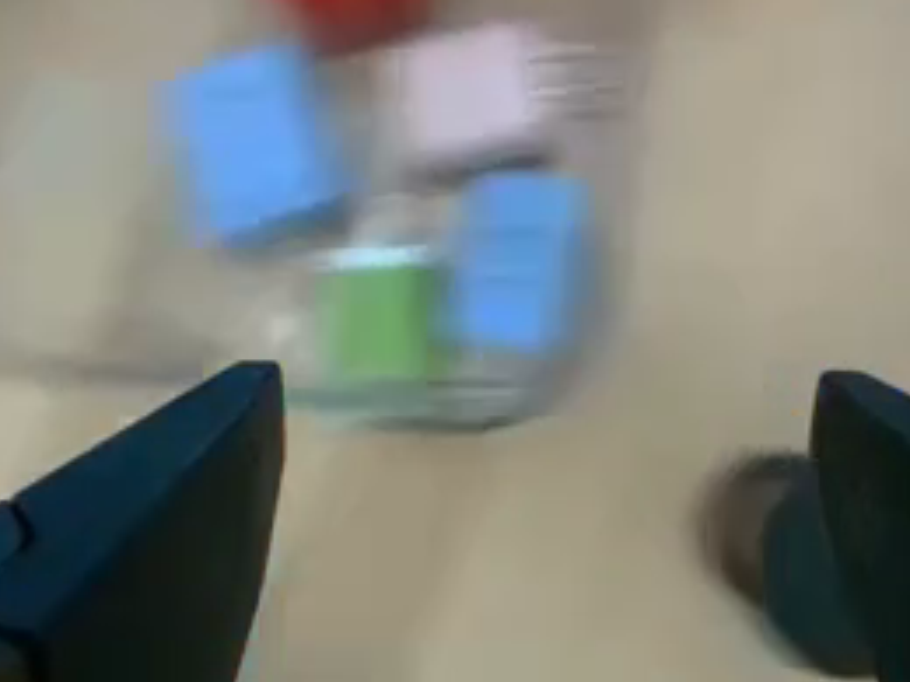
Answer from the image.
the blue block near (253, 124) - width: 47mm
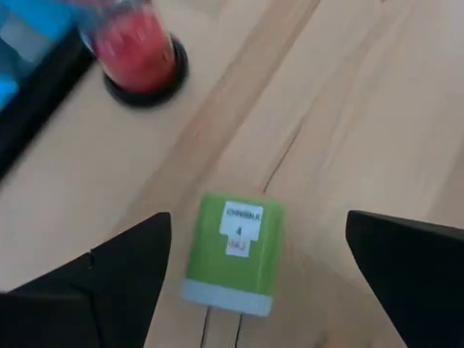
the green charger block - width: 31mm
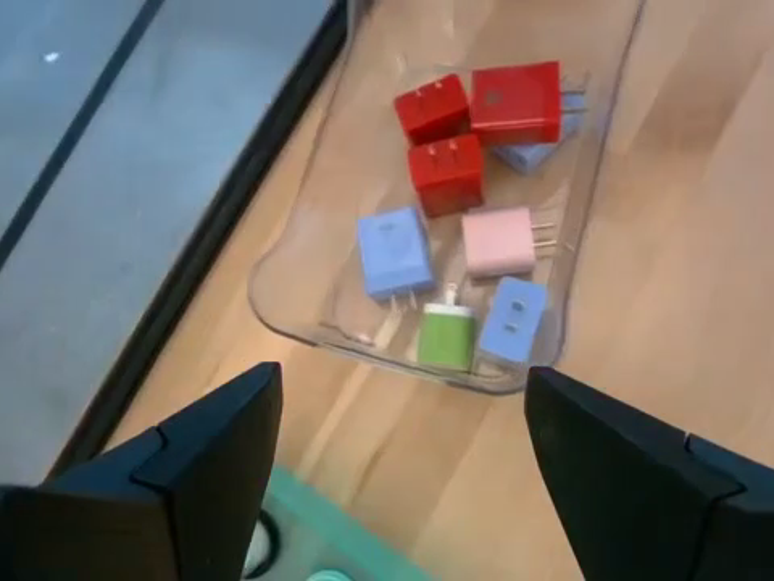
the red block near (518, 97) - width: 54mm
